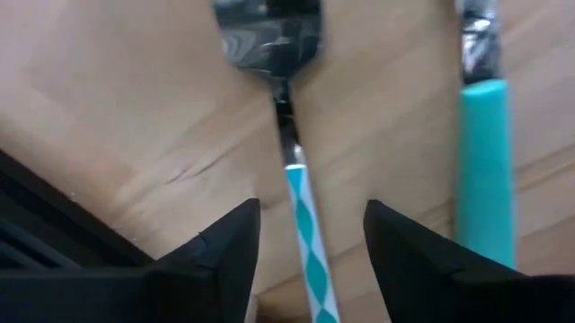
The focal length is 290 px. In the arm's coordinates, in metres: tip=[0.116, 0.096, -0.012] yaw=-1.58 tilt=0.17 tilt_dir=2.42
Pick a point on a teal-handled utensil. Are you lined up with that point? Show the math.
Teal-handled utensil: pixel (482, 170)
Going straight down, the gripper lands at: (316, 214)
Error right in the picture ≈ 0.050 m
Error up in the picture ≈ 0.024 m
Picture right, in the arm's axes = (cos(yaw), sin(yaw)) = (cos(-1.58), sin(-1.58)) = (-0.009, -1.000)
Picture up, in the arm's axes = (-sin(yaw), cos(yaw)) = (1.000, -0.009)
Move = error right × picture right + error up × picture up = 0.050 × (-0.009, -1.000) + 0.024 × (1.000, -0.009) = (0.024, -0.050) m
New position = tip + move = (0.116, 0.096) + (0.024, -0.050) = (0.140, 0.046) m
Distance to move = √(0.024² + (-0.050)²) = 0.055 m
Lined up (within 0.02 m)? 0.055 ≥ 0.02, so no
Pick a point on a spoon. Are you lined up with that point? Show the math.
Spoon: pixel (287, 107)
Going straight down, the gripper lands at: (316, 214)
Error right in the picture ≈ -0.009 m
Error up in the picture ≈ 0.043 m
Picture right, in the arm's axes = (cos(yaw), sin(yaw)) = (cos(-1.58), sin(-1.58)) = (-0.009, -1.000)
Picture up, in the arm's axes = (-sin(yaw), cos(yaw)) = (1.000, -0.009)
Move = error right × picture right + error up × picture up = -0.009 × (-0.009, -1.000) + 0.043 × (1.000, -0.009) = (0.043, 0.009) m
New position = tip + move = (0.116, 0.096) + (0.043, 0.009) = (0.159, 0.105) m
Distance to move = √(0.043² + 0.009²) = 0.044 m
Lined up (within 0.02 m)? 0.044 ≥ 0.02, so no
